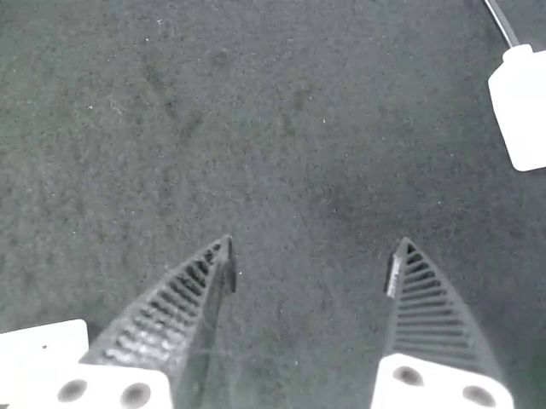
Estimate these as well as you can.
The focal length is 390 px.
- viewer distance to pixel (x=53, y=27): 9 inches.
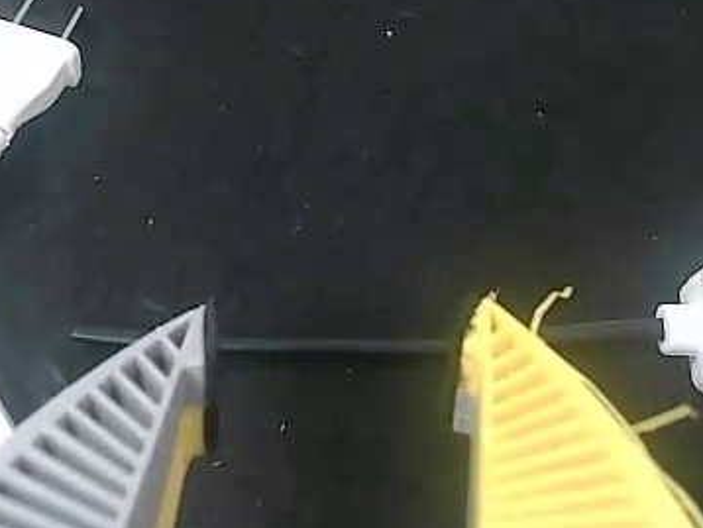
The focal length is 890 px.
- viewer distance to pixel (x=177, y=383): 4 inches.
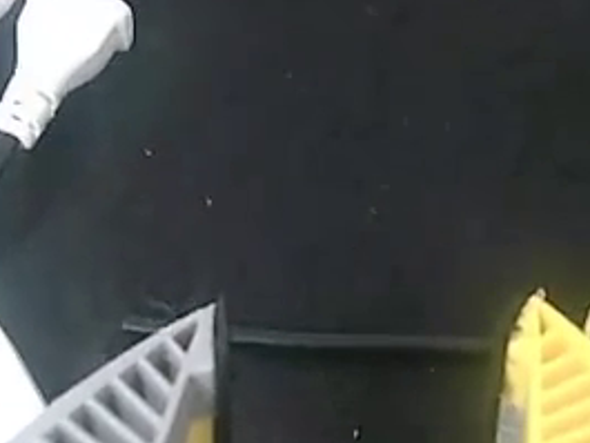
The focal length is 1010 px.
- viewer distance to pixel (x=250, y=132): 9 inches.
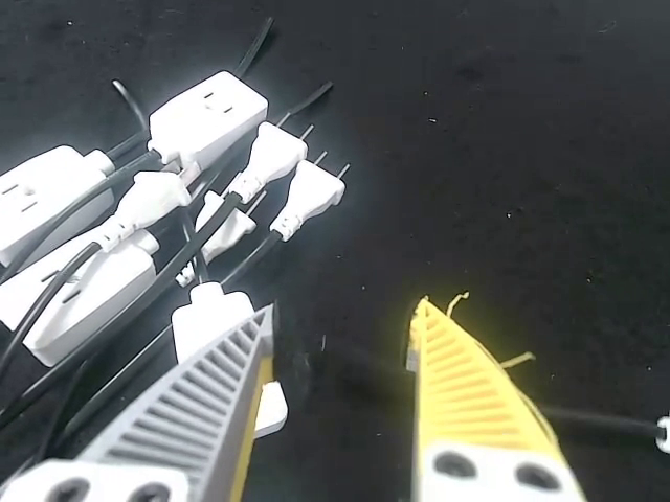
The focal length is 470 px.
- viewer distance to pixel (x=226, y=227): 8 inches.
